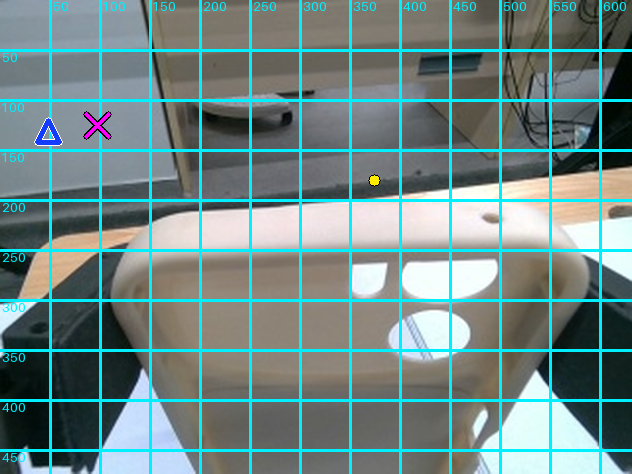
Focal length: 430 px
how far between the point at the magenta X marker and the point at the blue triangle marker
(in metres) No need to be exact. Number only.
0.14
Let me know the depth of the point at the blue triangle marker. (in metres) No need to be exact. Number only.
1.18
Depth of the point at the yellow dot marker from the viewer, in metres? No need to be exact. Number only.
1.56
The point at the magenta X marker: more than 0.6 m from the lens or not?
Yes.
